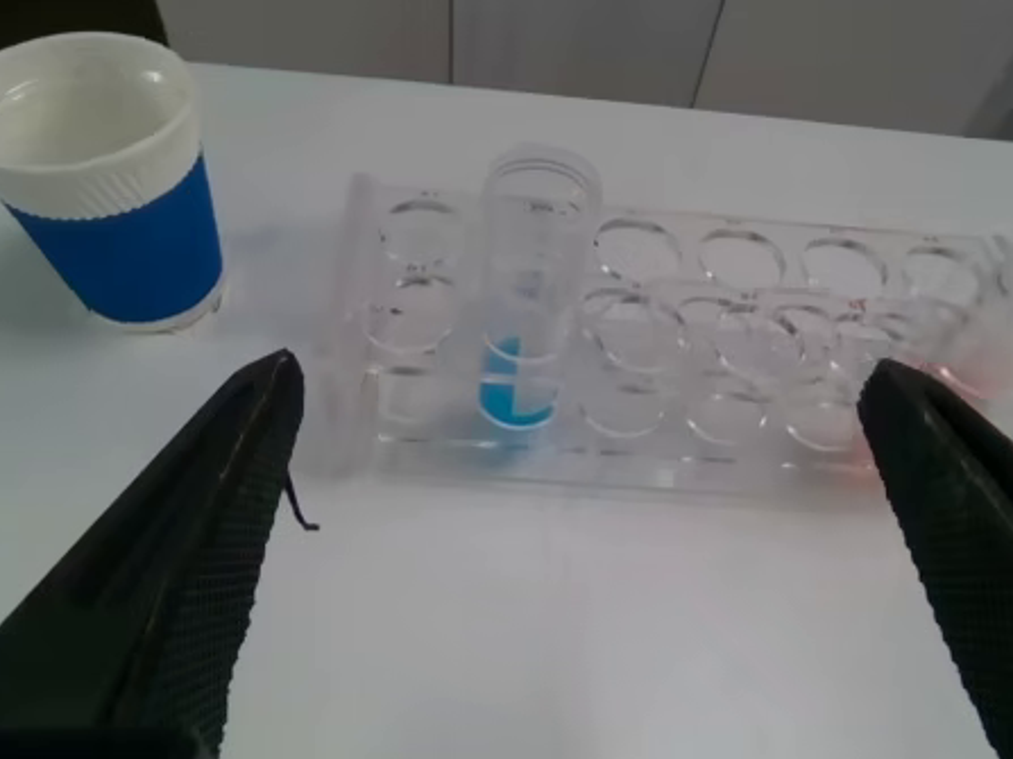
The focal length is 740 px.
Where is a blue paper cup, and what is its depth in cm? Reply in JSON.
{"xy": [89, 168], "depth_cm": 22.4}
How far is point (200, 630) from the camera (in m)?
0.080
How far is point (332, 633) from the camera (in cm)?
23.8
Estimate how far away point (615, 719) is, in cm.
22.9
